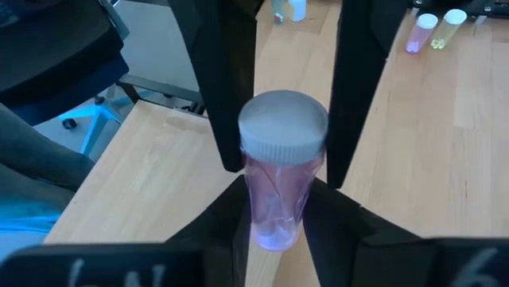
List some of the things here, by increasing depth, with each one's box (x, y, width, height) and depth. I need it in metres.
1. yellow bottle: [430, 9, 37, 40]; 0.393 m
2. black office chair: [0, 0, 129, 155]; 0.862 m

